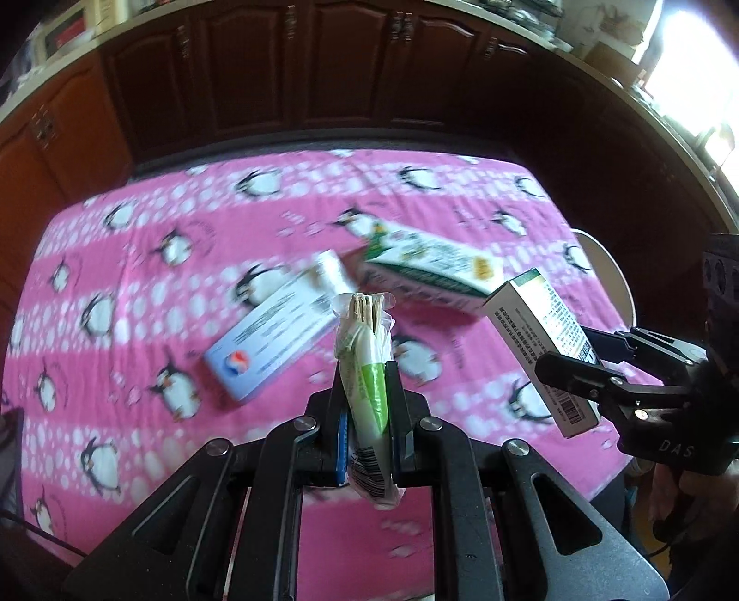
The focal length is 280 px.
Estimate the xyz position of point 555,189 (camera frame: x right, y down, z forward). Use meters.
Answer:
(0.976, -0.583, 1.146)

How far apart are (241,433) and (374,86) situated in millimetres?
1296

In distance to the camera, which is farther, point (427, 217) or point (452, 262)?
point (427, 217)

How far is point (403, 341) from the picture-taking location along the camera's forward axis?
23.0 cm

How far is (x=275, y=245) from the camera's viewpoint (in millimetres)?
254

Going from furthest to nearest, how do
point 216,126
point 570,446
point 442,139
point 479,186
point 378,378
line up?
point 442,139
point 216,126
point 479,186
point 570,446
point 378,378

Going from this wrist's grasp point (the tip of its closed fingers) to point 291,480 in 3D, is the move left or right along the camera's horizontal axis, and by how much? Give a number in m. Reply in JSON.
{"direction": "left", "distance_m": 0.018}

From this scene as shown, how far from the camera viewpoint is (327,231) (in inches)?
10.61

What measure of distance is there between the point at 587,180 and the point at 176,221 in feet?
4.848

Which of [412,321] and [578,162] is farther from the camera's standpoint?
[578,162]

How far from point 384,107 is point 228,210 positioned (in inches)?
45.80

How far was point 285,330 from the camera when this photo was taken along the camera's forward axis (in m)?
0.201

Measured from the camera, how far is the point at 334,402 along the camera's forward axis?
0.293ft

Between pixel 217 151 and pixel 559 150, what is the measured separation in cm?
163.9

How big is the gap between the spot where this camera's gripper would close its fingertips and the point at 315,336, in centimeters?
8.8

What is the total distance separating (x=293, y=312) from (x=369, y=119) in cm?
126.1

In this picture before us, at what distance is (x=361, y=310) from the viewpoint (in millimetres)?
105

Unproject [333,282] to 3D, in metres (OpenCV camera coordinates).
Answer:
(-0.025, -0.015, 0.220)

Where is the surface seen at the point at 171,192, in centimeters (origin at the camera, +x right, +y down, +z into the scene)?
(-23.8, -13.4, 27.0)

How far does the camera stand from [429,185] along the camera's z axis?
1.068ft

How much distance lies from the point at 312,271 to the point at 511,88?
1.545 metres

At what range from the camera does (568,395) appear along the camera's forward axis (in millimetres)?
127

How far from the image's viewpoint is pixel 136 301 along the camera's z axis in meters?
0.206

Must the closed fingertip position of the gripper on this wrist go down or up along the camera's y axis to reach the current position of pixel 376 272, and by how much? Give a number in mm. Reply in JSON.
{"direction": "up", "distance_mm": 58}

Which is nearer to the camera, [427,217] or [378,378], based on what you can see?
[378,378]

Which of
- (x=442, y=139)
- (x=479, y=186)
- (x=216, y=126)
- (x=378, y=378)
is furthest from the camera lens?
(x=442, y=139)

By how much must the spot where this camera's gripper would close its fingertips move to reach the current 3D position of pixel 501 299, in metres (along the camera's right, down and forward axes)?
(0.078, -0.037, 0.020)
